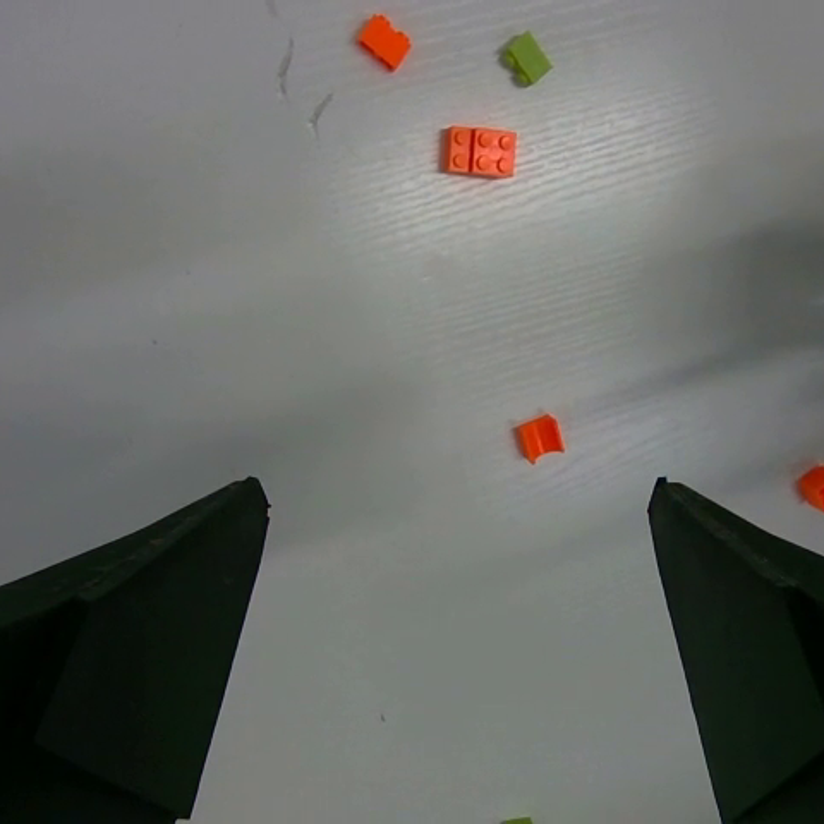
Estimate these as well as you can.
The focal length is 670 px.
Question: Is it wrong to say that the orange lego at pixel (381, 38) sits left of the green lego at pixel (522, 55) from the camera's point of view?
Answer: no

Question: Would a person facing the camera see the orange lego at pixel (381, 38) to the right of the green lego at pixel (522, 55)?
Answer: yes

